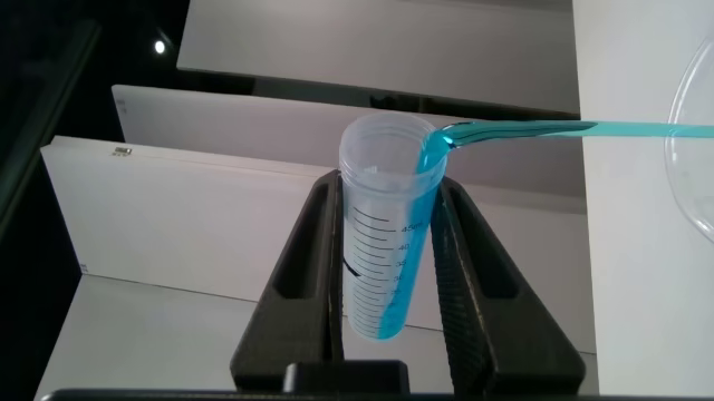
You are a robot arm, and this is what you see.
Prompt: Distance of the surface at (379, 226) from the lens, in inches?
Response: 4.6 in

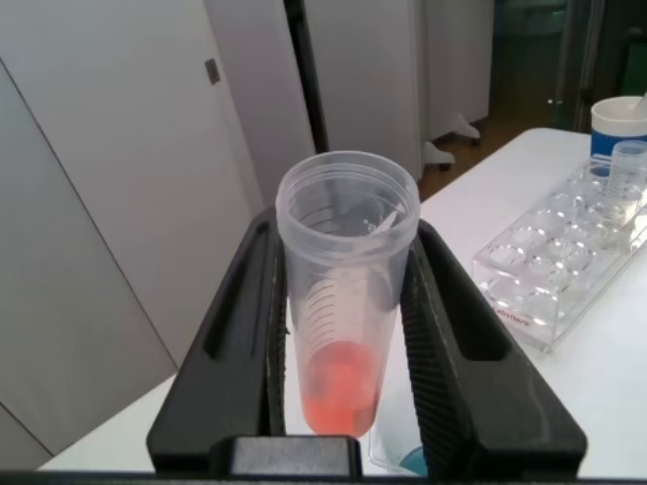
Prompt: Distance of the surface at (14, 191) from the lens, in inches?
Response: 35.4 in

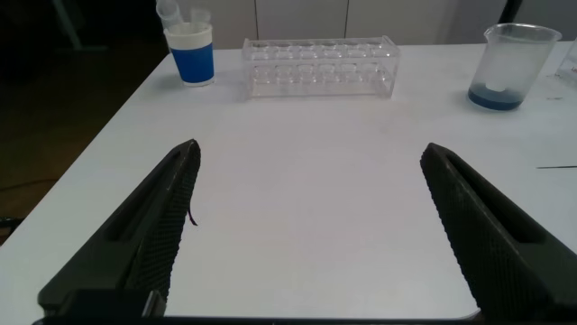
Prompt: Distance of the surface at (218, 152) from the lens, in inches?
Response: 14.5 in

